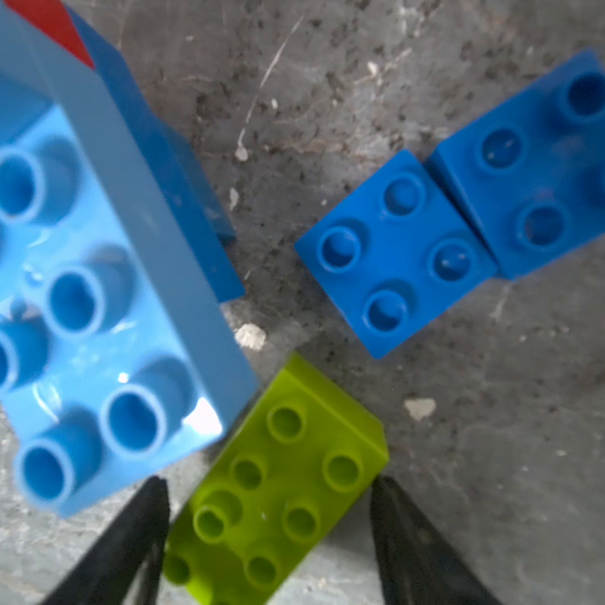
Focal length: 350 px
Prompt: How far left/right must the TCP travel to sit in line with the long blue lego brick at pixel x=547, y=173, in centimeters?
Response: Something like 5.3 cm to the right.

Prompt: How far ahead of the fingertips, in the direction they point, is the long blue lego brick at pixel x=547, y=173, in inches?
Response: 0.4 in from the fingertips.

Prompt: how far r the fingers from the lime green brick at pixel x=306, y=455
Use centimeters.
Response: The gap is 2.0 cm.

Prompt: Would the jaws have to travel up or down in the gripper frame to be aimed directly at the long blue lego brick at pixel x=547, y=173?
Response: Move the gripper up.

